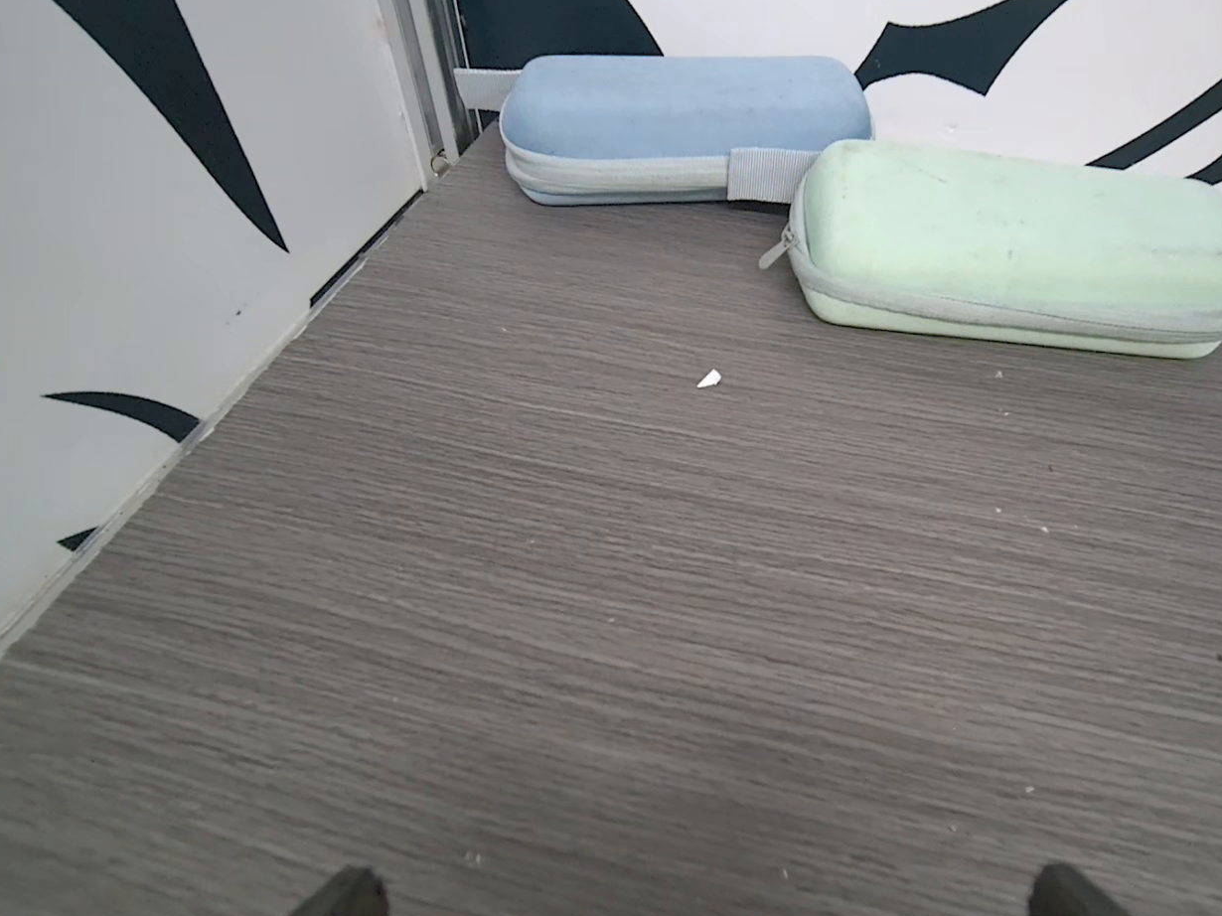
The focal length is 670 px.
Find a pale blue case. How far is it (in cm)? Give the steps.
Position in the image: (618, 129)
Edges: (502, 130), (870, 130)
Span in pixels = 870 - 502 = 368 px
Real span ≈ 17.4 cm
Distance = focal length × real span / span in pixels = 670 × 17.4 / 368 = 31.7 cm
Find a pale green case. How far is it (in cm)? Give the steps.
Position in the image: (936, 241)
Edges: (1009, 341), (1027, 160)
Span in pixels = √((1027 - 1009)² + (341 - 160)²) = 182 px
Real span ≈ 7.1 cm
Distance = focal length × real span / span in pixels = 670 × 7.1 / 182 = 26.1 cm
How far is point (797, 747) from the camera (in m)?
0.169
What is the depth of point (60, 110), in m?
0.225
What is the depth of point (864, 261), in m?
0.251
